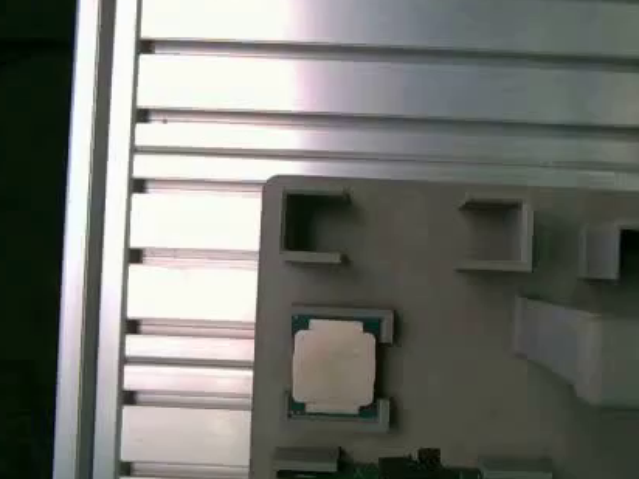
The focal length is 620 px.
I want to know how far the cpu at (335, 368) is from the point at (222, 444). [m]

0.08m

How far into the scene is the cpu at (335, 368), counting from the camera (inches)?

13in

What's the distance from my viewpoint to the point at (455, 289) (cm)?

33cm

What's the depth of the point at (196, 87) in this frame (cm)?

36cm

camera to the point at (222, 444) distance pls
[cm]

35cm

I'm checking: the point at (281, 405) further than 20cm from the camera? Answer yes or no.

Yes

